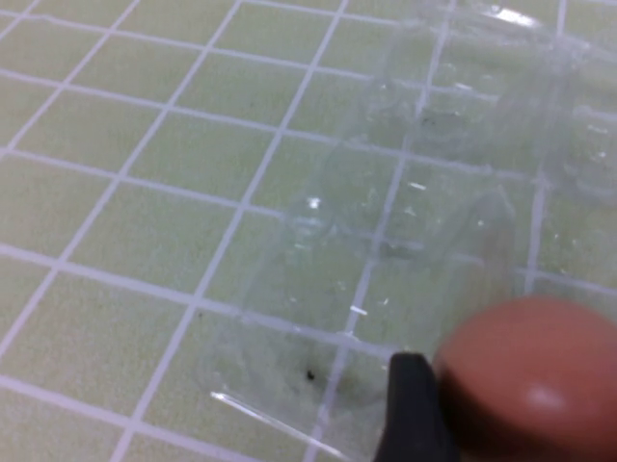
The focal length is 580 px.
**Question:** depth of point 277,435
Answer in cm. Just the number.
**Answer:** 15.3

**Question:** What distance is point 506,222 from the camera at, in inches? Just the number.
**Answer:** 7.6

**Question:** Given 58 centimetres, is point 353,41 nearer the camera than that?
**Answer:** yes

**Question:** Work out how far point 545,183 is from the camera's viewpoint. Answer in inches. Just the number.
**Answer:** 8.0

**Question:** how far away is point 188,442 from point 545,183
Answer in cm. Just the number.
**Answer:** 14.4

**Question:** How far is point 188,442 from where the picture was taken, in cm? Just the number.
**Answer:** 15.2

